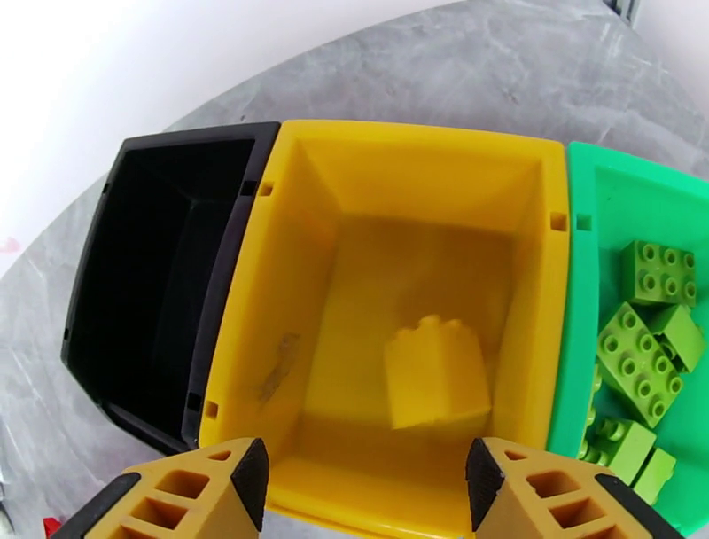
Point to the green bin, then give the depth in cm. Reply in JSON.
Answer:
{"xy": [620, 168], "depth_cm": 11.4}

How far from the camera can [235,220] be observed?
144 mm

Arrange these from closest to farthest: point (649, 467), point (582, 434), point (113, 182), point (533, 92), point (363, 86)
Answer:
1. point (582, 434)
2. point (649, 467)
3. point (113, 182)
4. point (533, 92)
5. point (363, 86)

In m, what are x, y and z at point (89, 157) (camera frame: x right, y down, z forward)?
(-0.268, -0.112, 0.274)

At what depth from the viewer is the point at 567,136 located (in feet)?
0.664

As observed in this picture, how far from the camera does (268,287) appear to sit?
0.482ft

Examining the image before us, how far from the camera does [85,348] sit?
6.61 inches

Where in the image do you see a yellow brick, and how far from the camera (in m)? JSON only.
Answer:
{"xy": [437, 372], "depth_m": 0.153}

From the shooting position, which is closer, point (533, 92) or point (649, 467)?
point (649, 467)

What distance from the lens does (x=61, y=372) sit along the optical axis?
0.254 metres

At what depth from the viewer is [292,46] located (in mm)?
262

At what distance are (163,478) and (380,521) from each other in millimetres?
105

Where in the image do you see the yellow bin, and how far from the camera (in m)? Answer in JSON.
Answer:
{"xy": [416, 142], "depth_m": 0.138}

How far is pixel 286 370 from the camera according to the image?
16.9cm

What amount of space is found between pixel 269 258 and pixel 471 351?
98mm

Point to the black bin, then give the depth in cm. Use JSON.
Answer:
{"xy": [178, 146], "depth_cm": 17.0}

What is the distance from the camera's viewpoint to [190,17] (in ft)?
0.659

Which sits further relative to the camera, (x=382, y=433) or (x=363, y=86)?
(x=363, y=86)

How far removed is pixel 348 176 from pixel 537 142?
88 mm

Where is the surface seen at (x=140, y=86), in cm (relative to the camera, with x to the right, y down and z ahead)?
(-18.6, -15.4, 23.7)

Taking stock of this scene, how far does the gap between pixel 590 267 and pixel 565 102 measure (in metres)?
0.165
